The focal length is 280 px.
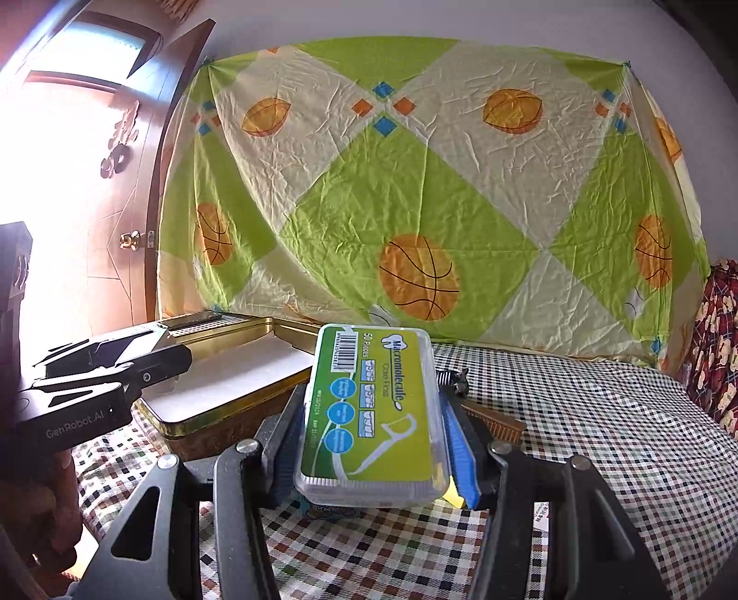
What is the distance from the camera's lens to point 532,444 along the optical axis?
9.03 inches

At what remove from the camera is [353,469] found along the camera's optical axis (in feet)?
0.262

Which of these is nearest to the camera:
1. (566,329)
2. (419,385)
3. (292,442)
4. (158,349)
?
(292,442)

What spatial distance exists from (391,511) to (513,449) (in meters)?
0.128

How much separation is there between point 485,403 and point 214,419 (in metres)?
0.295

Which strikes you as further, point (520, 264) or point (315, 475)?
point (520, 264)

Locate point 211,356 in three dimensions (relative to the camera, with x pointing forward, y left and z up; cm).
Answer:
(36.5, 23.5, -5.6)

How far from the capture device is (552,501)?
5.8 centimetres

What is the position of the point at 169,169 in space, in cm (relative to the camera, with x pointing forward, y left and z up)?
(58.5, 59.1, 43.2)

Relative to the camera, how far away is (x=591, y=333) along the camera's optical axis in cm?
44.5

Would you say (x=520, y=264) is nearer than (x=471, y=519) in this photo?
No

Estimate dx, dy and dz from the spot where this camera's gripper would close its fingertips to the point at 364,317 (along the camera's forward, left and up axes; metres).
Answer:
(0.458, 0.017, 0.037)

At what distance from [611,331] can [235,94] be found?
3.540ft

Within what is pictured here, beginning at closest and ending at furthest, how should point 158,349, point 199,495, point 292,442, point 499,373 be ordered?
point 199,495, point 292,442, point 158,349, point 499,373

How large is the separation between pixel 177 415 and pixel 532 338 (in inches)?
22.52

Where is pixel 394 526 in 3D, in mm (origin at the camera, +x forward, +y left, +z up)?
(145, -14, -133)

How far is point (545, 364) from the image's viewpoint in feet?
1.460

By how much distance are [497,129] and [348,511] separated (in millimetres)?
622

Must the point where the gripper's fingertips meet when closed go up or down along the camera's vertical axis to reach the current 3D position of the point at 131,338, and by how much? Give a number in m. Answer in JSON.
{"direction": "up", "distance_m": 0.022}

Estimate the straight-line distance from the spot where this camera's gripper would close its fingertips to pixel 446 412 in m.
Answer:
0.040

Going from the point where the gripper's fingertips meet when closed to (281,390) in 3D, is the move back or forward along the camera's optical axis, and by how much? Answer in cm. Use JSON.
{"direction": "forward", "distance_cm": 10.4}

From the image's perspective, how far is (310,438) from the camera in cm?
8.7

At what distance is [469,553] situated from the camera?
0.390 feet

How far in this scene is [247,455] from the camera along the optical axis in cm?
7.0

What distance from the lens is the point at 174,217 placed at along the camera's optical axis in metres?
0.627

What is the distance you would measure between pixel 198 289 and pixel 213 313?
11.6 cm

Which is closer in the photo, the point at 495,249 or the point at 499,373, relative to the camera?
the point at 499,373
